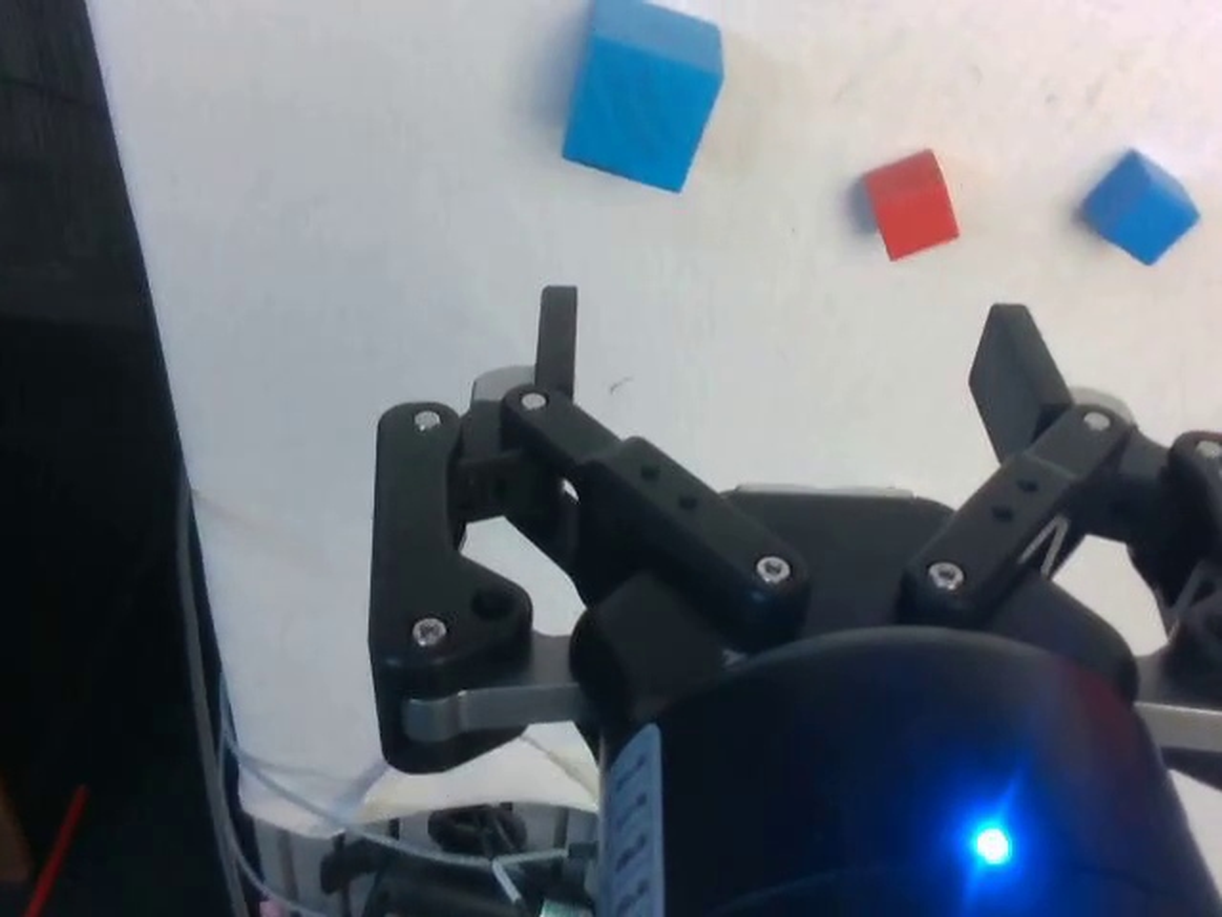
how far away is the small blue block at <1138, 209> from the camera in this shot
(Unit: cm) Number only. 47.2
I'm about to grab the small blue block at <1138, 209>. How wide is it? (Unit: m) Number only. 0.039
